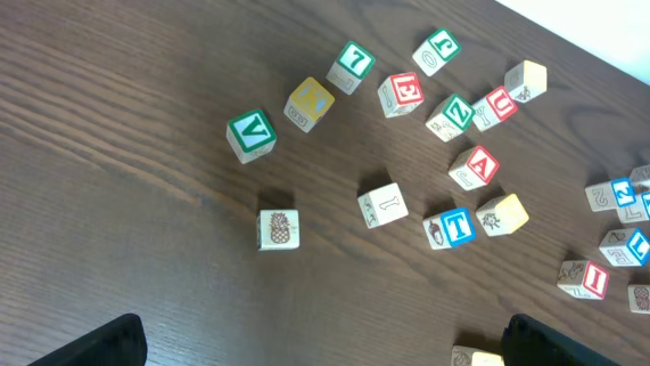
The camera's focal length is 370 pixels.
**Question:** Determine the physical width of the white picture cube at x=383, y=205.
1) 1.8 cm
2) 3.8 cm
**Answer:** 2

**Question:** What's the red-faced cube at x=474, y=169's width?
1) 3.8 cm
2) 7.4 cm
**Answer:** 1

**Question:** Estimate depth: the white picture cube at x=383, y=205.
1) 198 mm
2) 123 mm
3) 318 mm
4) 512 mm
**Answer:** 3

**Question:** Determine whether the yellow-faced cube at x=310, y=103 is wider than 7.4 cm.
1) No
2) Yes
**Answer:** 1

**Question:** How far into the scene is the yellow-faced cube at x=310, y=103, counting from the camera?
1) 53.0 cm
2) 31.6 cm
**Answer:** 2

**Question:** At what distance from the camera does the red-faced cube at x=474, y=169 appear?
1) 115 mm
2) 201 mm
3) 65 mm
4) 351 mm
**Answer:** 4

